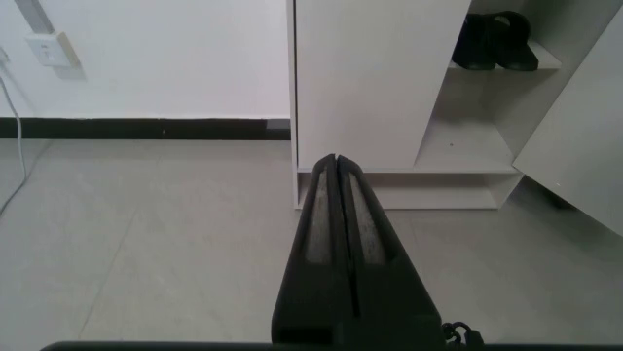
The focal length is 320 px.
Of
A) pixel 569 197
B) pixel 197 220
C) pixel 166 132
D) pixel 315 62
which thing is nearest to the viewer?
pixel 315 62

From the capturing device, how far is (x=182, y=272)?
728 millimetres

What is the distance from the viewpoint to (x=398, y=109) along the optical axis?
61.4 cm

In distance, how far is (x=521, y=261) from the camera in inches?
30.05

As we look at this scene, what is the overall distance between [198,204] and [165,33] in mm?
443

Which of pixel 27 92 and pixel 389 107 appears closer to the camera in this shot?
pixel 389 107

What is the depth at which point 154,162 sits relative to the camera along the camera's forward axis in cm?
95.9

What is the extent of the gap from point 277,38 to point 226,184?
41.6 cm

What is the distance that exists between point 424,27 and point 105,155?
0.965 metres

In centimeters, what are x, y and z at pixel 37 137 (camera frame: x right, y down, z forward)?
(-89.1, -13.4, 102.8)

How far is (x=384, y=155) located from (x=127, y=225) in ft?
2.192

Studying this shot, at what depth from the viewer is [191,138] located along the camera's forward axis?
1.020 metres

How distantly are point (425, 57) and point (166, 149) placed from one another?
0.803m

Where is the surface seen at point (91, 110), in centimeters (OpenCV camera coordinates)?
(-66.1, -20.7, 95.6)

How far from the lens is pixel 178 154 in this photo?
98.1 cm

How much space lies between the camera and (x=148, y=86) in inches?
35.54

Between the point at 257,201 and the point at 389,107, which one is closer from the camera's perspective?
the point at 389,107

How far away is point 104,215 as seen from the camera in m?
0.831

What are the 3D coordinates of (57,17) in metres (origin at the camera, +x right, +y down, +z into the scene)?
(-0.614, -0.395, 0.768)

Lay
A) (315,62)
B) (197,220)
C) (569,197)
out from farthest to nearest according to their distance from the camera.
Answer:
1. (197,220)
2. (569,197)
3. (315,62)

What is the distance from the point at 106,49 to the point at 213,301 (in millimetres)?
701

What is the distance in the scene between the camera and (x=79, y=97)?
92.5 centimetres
